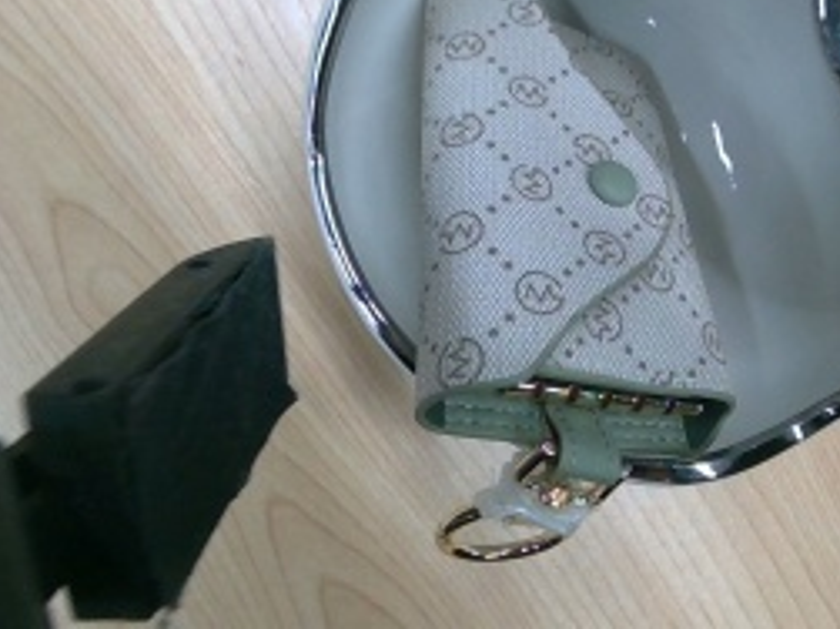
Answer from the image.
Q1. Can you tell how far the grey patterned pouch at (570, 366) is from the camera? A rough figure will do.
A1. 123 mm

